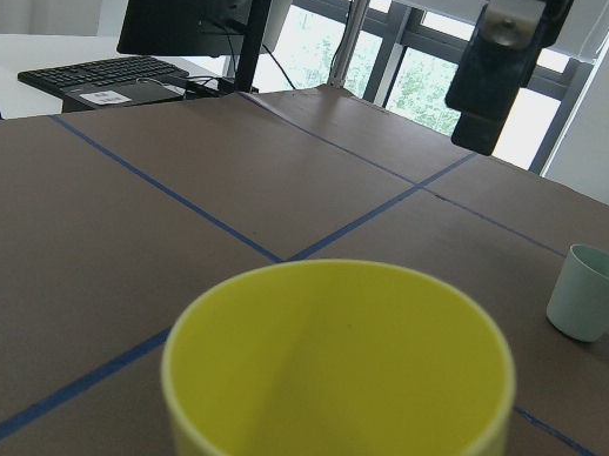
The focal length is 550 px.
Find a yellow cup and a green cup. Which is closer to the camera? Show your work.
Yellow cup: at (315, 356), depth ≈ 13.6 cm
Green cup: at (597, 285), depth ≈ 54.7 cm
Depths: 13.6 < 54.7
Answer: yellow cup
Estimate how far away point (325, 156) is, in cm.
88.4
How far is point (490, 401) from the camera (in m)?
0.11
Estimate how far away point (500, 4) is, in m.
0.19
